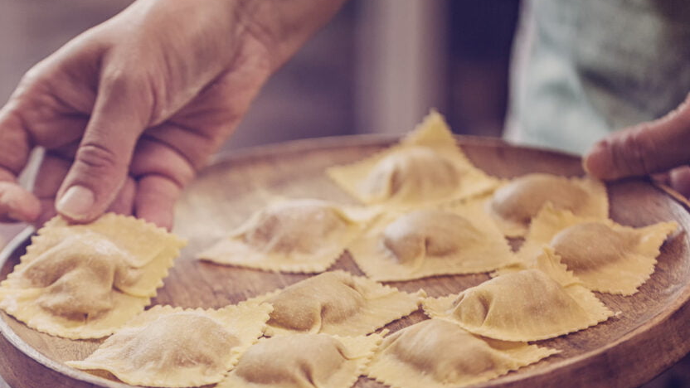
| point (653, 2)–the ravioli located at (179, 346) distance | 29.4 centimetres. |
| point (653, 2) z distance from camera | 62.9 centimetres. |
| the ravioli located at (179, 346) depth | 48.6 centimetres. |
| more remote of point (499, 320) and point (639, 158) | Point (639, 158). |
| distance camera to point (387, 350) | 49.2 centimetres. |
